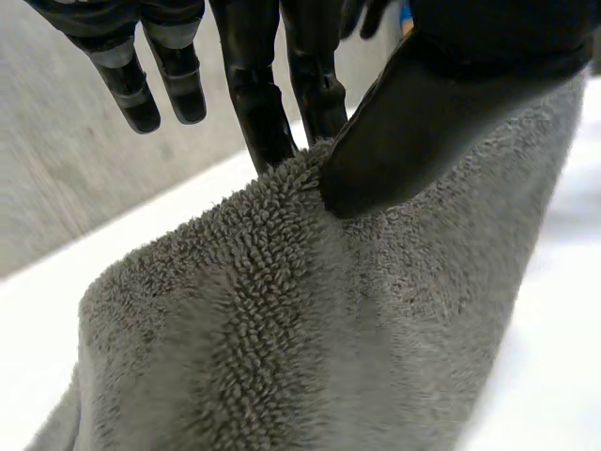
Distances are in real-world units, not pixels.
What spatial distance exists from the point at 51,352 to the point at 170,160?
471 mm

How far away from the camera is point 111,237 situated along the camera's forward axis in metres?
0.585

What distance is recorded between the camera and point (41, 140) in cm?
57.3

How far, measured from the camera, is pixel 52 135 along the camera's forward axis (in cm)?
58.2

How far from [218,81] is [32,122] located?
0.365 metres

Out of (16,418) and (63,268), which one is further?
(63,268)

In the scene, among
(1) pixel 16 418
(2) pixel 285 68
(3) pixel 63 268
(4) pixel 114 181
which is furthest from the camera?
(2) pixel 285 68

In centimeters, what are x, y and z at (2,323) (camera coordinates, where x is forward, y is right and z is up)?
(41.8, -34.2, -10.9)

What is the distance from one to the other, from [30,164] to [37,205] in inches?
2.48

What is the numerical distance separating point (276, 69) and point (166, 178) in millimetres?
402

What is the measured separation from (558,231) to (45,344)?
1.514ft

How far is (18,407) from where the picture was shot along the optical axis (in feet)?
0.923

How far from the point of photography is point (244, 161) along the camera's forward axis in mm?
780

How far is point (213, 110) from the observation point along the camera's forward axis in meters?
0.794

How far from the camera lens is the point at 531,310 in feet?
0.737

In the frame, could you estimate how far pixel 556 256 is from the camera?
25.7cm

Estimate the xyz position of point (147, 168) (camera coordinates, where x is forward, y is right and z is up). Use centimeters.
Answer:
(70.2, -29.3, 11.5)

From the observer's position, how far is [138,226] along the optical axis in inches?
23.10

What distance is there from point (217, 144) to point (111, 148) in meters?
0.226

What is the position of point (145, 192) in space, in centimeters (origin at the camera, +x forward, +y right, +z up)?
(70.3, -29.9, 7.0)

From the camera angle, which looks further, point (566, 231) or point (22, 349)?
point (22, 349)

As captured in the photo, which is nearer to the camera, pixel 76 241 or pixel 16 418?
pixel 16 418

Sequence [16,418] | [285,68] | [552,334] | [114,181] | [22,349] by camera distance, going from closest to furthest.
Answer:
[552,334] → [16,418] → [22,349] → [114,181] → [285,68]
